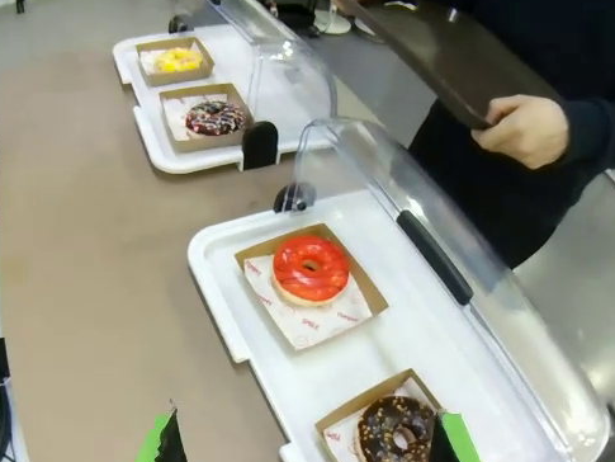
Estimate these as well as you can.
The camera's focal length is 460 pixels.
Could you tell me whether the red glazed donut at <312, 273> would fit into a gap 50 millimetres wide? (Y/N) N
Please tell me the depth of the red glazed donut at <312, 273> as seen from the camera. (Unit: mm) 522 millimetres
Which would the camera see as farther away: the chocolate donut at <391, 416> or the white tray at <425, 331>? The white tray
